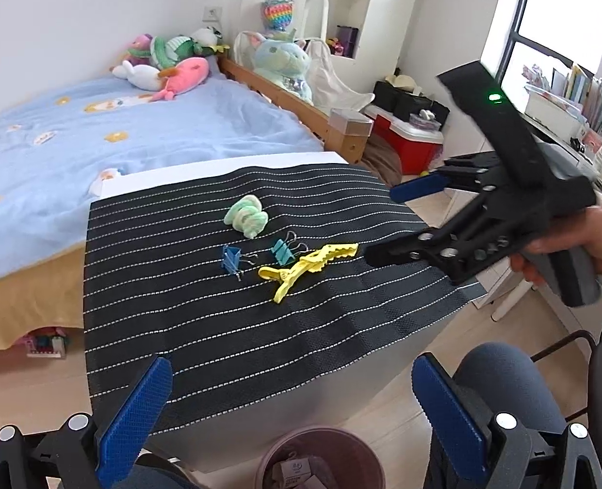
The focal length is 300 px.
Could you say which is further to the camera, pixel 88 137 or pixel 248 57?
pixel 248 57

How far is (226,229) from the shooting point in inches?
12.34

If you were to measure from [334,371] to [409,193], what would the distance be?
166 mm

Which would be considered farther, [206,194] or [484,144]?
[484,144]

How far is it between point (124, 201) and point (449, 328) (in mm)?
984

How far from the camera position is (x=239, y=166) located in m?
0.42

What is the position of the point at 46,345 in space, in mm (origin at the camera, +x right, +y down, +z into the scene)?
(-687, 250, 552)

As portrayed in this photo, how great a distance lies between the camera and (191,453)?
285 millimetres

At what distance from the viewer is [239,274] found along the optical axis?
0.27 meters

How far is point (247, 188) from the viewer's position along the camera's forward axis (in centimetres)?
37.4

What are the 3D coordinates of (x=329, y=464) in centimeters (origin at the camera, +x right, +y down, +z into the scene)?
(6.3, 44.4, 48.8)

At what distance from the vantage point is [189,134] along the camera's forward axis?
2.130 ft

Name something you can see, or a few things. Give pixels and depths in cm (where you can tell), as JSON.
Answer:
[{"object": "pink bin", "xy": [320, 484], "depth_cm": 45.8}, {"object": "worktop", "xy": [240, 162], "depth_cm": 43.4}, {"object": "light-blue cover", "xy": [46, 152]}]

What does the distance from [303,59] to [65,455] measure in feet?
4.21

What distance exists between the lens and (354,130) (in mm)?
526

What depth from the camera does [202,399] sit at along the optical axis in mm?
179

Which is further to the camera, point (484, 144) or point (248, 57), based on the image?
point (248, 57)

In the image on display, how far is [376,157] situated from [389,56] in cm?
70.0
